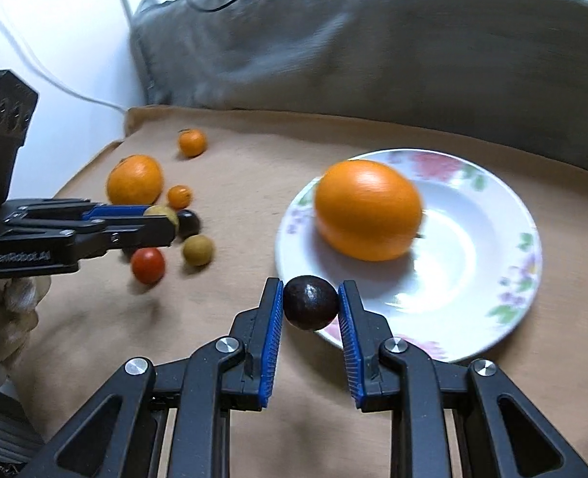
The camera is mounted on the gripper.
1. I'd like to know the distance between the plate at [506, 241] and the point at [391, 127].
16.8 centimeters.
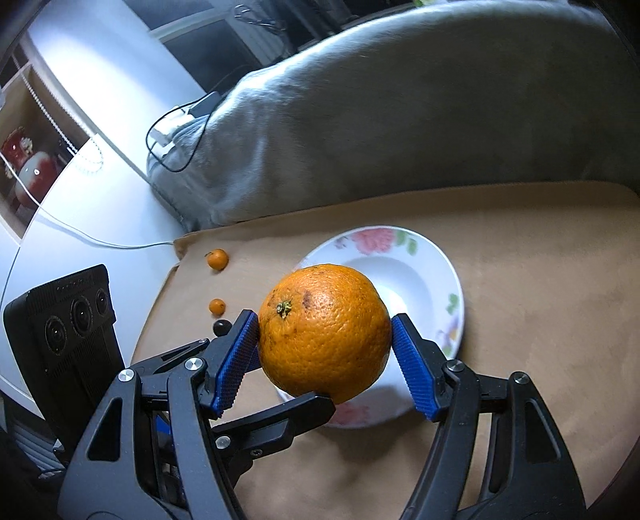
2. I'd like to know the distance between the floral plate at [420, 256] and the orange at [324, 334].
13.2 centimeters.
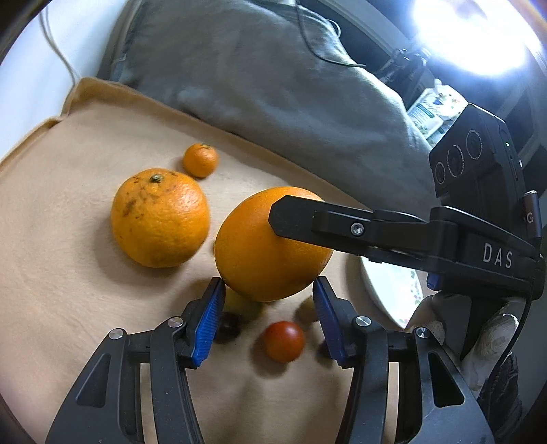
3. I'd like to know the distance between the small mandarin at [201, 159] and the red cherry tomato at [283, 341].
17.5 centimeters.
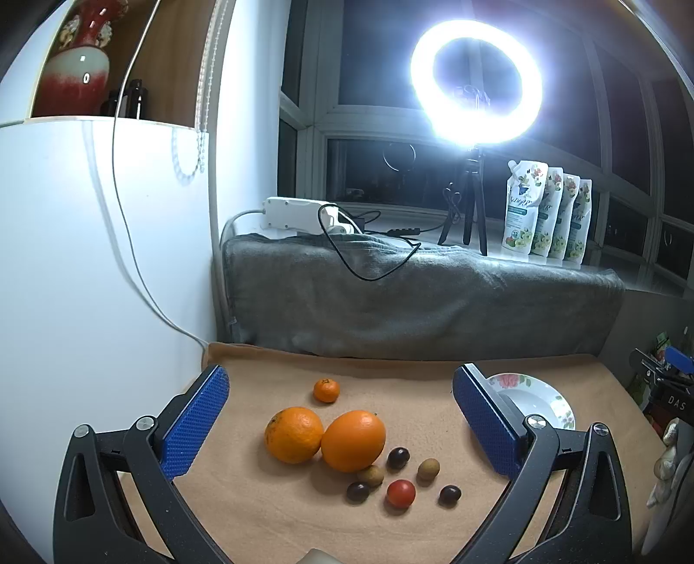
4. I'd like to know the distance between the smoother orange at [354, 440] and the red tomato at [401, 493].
7.9 centimeters.
